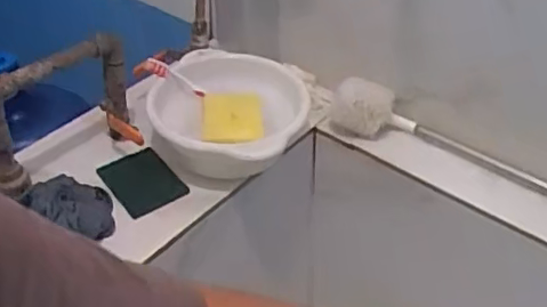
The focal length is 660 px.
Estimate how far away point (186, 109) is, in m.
0.795
